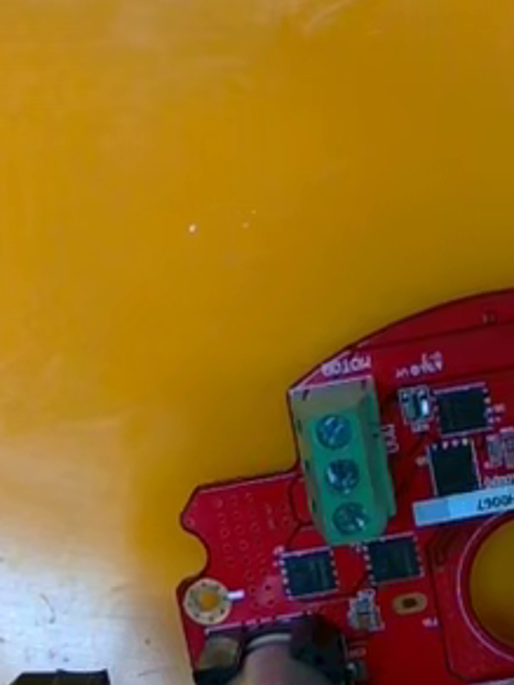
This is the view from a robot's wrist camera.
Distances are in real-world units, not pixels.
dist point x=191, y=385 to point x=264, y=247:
0.02 metres
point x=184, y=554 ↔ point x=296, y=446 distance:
0.02 metres
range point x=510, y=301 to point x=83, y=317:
0.05 metres
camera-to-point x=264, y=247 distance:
0.11 metres
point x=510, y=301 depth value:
0.11 metres
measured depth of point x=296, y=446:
0.12 metres
